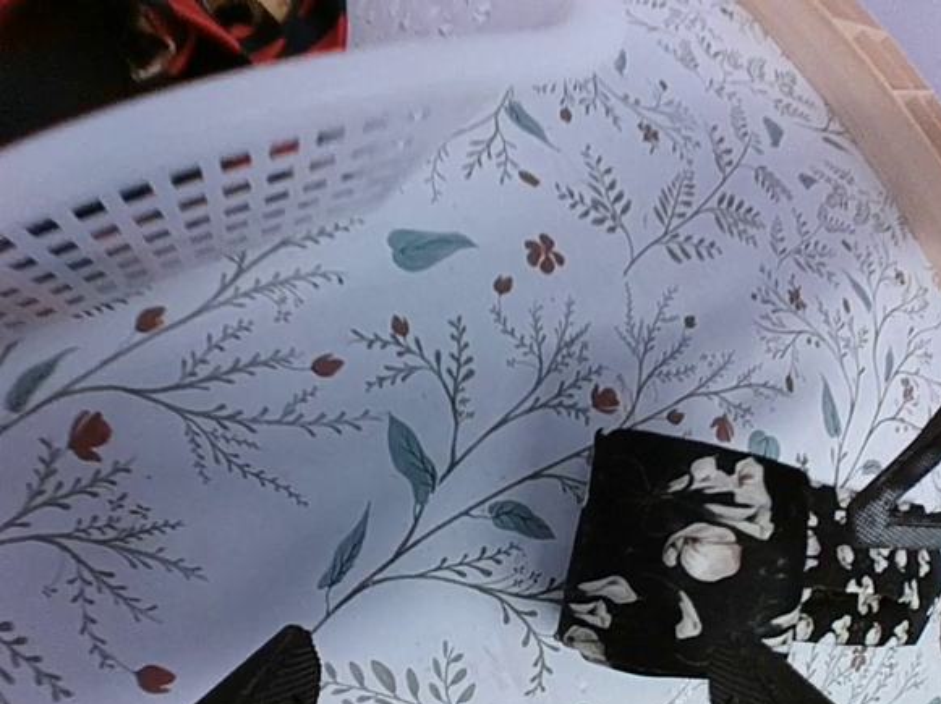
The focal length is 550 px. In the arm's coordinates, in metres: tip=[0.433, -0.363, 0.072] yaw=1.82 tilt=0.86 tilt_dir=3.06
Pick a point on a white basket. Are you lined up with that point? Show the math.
White basket: at (311, 146)
Where the gripper would land if lowered vertically: (436, 627)
Error right in the picture: about -0.050 m
Error up in the picture: about 0.100 m
Picture right, in the arm's axes = (cos(yaw), sin(yaw)) = (cos(1.82), sin(1.82)) = (-0.247, 0.969)
Picture up, in the arm's axes = (-sin(yaw), cos(yaw)) = (-0.969, -0.247)
Move = error right * picture right + error up * picture up = -0.050 * (-0.247, 0.969) + 0.100 * (-0.969, -0.247) = (-0.085, -0.073) m
Target = tip + move = (0.433, -0.363) + (-0.085, -0.073) = (0.348, -0.436) m
Distance to move = sqrt((-0.085)^2 + (-0.073)^2) = 0.112 m
Lined up (within 0.02 m)? 0.112 >= 0.02, so no
